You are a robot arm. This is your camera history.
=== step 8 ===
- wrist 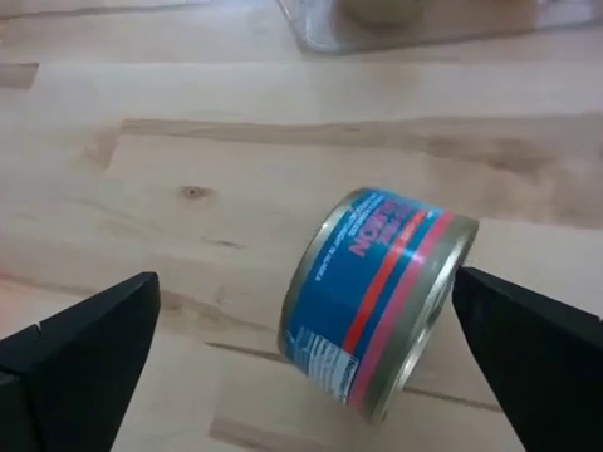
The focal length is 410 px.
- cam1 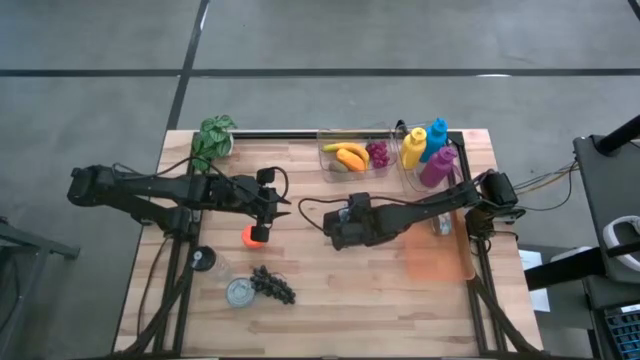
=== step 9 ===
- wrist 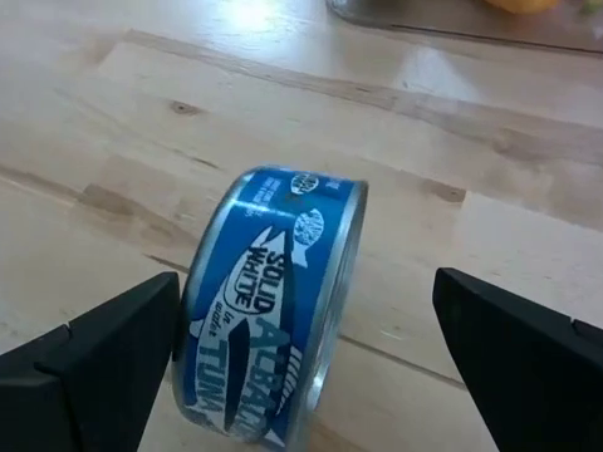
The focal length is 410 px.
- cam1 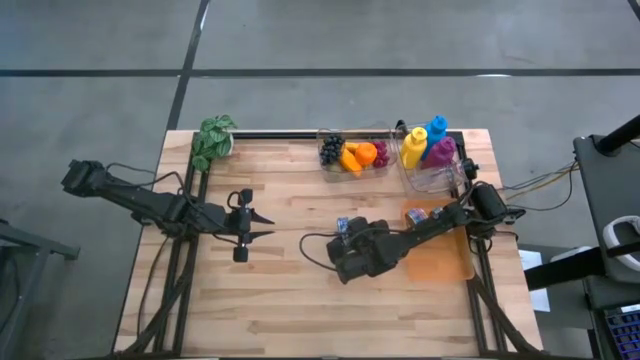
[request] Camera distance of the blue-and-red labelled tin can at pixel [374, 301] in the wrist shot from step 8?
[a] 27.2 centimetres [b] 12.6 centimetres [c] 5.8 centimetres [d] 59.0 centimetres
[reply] b
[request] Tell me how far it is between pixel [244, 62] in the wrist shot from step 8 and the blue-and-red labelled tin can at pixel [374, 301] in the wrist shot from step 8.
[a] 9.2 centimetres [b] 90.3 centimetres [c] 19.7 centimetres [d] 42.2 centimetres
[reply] c
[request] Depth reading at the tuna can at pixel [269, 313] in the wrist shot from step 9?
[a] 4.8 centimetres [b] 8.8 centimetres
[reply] b
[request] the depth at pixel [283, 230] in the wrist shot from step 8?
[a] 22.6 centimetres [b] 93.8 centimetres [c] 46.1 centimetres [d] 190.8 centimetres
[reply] a
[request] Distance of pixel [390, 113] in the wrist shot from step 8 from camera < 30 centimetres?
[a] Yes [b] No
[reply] a
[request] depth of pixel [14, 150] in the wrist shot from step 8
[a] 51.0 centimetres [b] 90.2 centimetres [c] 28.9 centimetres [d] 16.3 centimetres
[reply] c
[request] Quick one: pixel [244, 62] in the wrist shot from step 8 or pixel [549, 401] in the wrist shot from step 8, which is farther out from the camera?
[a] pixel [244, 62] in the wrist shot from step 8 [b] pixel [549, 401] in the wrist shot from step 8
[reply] a
